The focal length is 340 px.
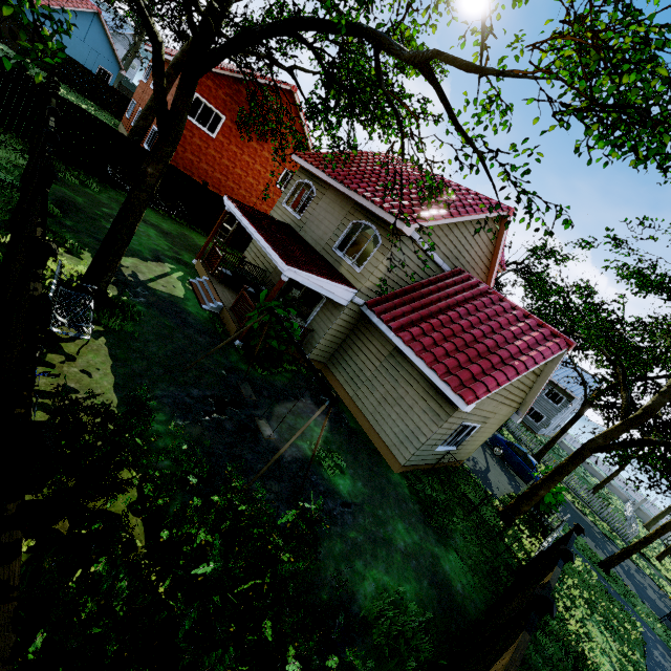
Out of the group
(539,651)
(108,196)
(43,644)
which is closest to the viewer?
(43,644)

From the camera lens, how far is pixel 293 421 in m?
9.38

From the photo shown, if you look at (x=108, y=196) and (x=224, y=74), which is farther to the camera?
(x=224, y=74)

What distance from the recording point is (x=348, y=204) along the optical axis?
13.6 metres

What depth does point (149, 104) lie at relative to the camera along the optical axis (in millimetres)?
16547

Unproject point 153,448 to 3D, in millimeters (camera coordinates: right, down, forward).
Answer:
(-3160, 1958, 5828)

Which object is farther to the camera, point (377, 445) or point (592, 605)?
point (592, 605)

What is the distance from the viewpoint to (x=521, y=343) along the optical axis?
10945mm

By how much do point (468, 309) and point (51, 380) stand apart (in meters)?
11.7

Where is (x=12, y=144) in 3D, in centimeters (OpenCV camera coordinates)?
(-1190, -704, 1234)

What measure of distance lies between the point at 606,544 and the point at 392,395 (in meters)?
21.2

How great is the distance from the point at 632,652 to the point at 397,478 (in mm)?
9934

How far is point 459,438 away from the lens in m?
12.3

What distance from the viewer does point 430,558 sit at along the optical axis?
8172 millimetres

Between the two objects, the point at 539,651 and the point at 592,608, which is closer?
the point at 539,651

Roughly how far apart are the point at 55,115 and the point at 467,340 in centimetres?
1440

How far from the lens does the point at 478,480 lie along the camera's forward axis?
48.8 feet

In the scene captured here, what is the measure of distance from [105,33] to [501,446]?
51043mm

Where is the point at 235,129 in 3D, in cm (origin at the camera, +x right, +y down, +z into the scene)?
(-632, -1301, 2119)

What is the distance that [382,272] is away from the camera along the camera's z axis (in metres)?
12.1

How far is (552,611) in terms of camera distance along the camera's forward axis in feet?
16.1

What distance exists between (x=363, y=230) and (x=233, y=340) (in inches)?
254

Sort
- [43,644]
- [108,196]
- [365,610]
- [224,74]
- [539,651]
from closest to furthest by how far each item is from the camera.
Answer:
[43,644] < [365,610] < [539,651] < [108,196] < [224,74]
